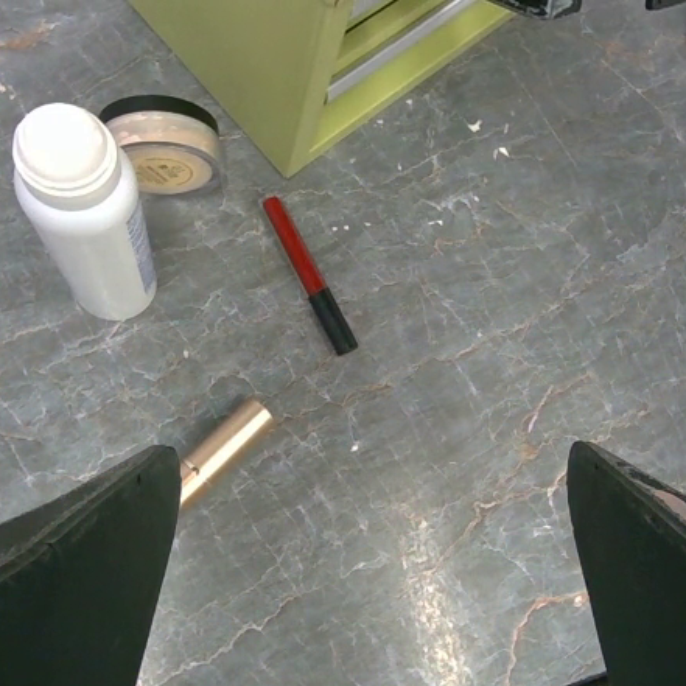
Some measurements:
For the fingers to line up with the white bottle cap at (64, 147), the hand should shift 10.3 cm to the left.
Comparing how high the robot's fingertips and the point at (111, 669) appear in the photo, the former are higher.
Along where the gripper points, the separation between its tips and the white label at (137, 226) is 14.5 cm.
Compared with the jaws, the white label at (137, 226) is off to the left.
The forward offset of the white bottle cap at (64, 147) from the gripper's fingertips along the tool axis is 12.2 cm.
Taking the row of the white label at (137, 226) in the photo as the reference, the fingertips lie below it.
